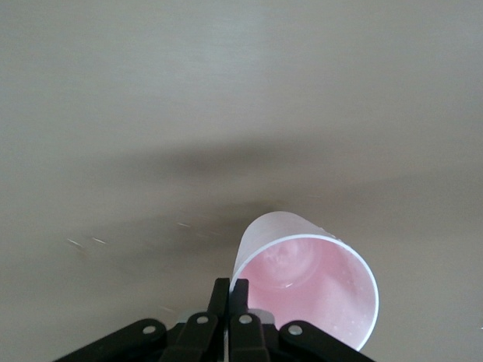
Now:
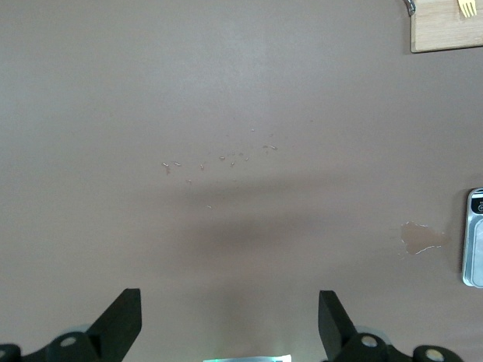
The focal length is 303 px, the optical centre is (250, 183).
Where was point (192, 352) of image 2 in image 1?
out of view
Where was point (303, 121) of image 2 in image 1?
[343, 153]
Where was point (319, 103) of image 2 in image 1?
[372, 119]
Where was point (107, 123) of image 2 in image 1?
out of view
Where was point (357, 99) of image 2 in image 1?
[441, 109]
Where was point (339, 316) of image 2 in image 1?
on the gripper
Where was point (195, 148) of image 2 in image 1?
[139, 215]
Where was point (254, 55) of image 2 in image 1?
[246, 27]
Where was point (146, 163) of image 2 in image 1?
[43, 250]
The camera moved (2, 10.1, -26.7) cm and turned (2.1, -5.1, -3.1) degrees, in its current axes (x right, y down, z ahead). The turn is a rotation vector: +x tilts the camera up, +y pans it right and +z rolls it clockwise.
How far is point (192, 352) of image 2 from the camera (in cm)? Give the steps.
Match in image 1: out of view, so can't triangulate
Depth by eye ≈ 65.9 cm
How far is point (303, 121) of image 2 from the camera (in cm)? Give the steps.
Match in image 1: (343, 153)
Lens distortion: small
Corrected for the turn = (343, 153) rotated by (-2.1, 5.1, 3.1) degrees = (374, 169)
Parallax in x = 374 − 303 = 71 px
Pixels from centre = 374 − 250 = 124 px
Depth = (focal length × move right − pixels from centre × move ahead) ÷ parallax = (303 × 2 − 124 × (-26.7)) ÷ 71 = (606 − (-3310.8)) ÷ 71 = 3916.8 ÷ 71 = 55.2 cm
